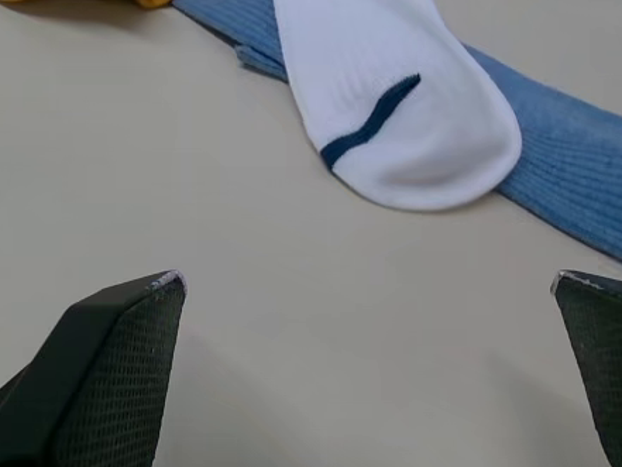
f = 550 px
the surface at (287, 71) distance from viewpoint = 8 inches
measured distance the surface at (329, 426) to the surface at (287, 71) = 5 inches
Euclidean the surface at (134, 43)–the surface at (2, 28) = 2 inches
